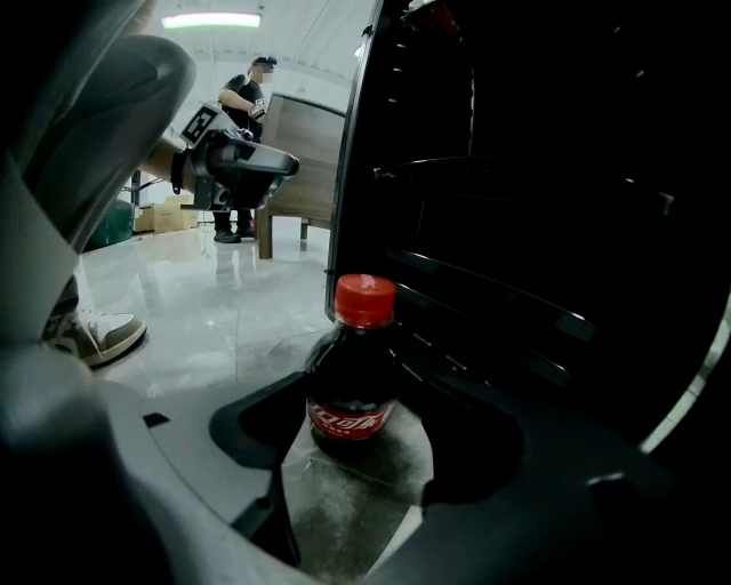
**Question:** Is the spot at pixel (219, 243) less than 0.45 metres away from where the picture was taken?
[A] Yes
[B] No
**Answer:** [B]

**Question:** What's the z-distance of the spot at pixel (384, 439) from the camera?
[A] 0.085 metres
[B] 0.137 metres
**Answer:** [B]

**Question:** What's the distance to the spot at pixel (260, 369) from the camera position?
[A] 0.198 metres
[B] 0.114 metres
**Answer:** [A]

